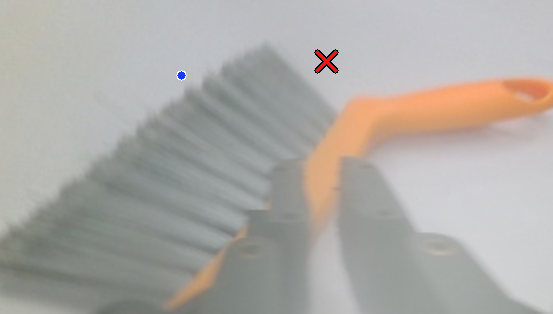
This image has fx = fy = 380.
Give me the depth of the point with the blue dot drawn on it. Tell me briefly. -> I'd say 18 centimetres.
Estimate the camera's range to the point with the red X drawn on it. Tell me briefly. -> Looks like 20 centimetres.
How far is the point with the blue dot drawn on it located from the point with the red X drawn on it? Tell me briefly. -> Roughly 8 centimetres.
